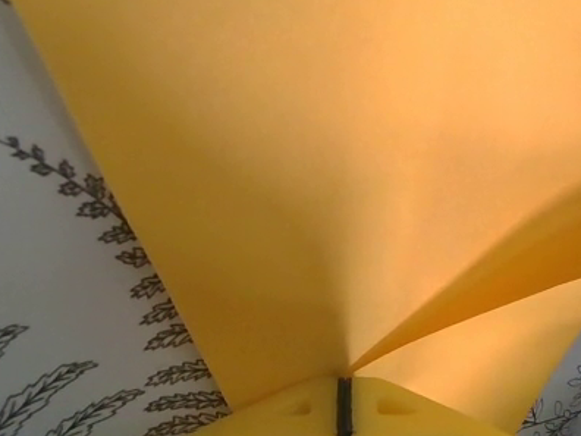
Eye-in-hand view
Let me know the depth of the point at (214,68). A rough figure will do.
0.07 metres
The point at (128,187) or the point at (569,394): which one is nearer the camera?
the point at (128,187)
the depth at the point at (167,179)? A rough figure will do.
0.07 metres
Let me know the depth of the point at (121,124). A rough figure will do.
0.06 metres
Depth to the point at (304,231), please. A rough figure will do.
0.08 metres
